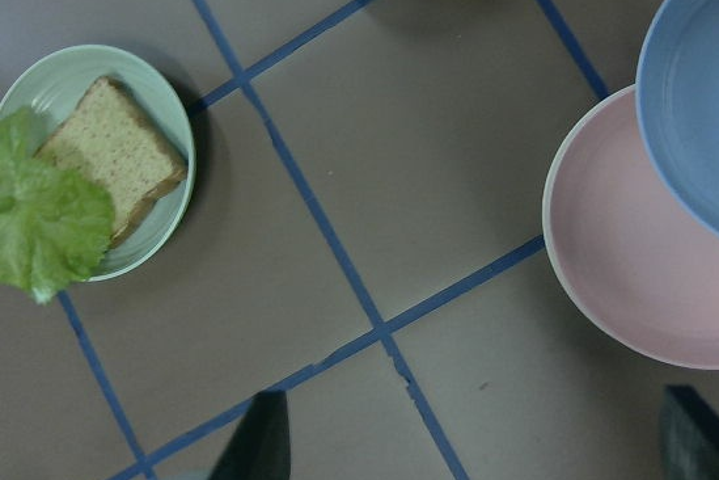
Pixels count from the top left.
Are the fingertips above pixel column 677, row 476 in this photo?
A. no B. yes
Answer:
B
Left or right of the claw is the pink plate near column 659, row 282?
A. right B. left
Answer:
A
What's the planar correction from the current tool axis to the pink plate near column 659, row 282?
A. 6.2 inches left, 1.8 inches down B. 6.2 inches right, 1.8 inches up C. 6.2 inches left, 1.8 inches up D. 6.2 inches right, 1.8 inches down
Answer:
D
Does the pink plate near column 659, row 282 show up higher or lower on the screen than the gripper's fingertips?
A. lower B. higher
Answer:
B
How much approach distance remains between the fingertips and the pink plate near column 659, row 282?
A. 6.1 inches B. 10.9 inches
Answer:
B
